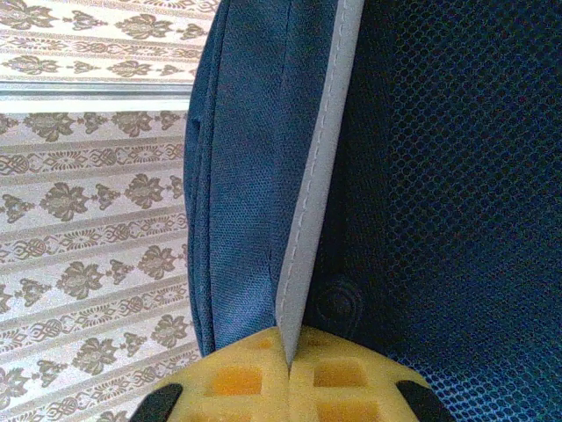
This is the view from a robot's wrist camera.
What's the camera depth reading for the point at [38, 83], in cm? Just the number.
55.4
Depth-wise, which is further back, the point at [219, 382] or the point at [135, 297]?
point at [135, 297]
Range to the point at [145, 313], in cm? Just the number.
66.2
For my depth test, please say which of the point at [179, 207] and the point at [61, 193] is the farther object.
point at [179, 207]
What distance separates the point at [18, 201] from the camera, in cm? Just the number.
56.1
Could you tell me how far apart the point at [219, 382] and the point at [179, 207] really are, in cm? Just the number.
66.3
